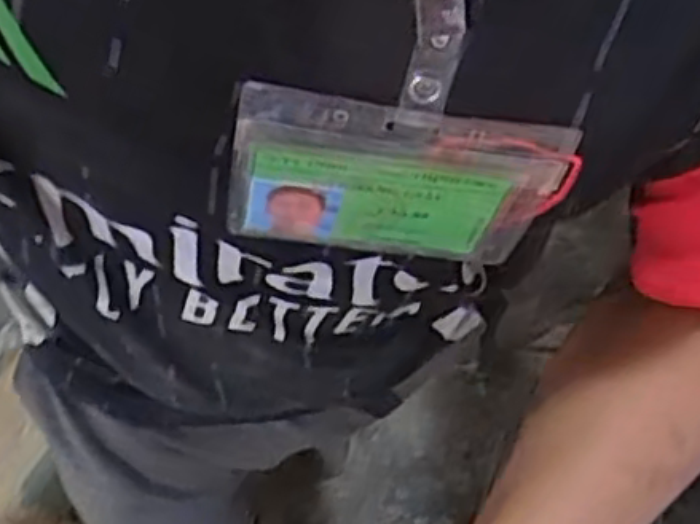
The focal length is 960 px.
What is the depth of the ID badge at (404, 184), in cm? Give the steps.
Endpoints: (234, 135), (561, 184)
Physical span ≈ 10.7 cm
Span in pixels = sqrt((561 - 234)^2 + (184 - 135)^2) = 331 px
Depth = focal length * physical span / span in pixels = 960 * 10.7 / 331 = 31.0 cm
